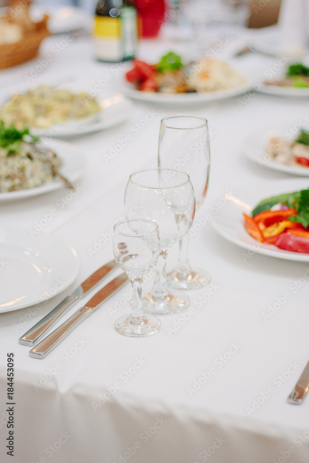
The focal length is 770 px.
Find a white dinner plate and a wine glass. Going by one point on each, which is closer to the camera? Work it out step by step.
White dinner plate: at (182, 96), depth ≈ 142.3 cm
Wine glass: at (197, 165), depth ≈ 81.3 cm
Compare the depths: 81.3 < 142.3
Answer: wine glass
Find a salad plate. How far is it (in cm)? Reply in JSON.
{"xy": [183, 81], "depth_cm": 152.2}
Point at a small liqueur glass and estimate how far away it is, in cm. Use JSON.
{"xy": [136, 266], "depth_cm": 71.5}
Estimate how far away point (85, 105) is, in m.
1.34
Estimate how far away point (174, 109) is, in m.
1.47
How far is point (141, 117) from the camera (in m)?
1.40
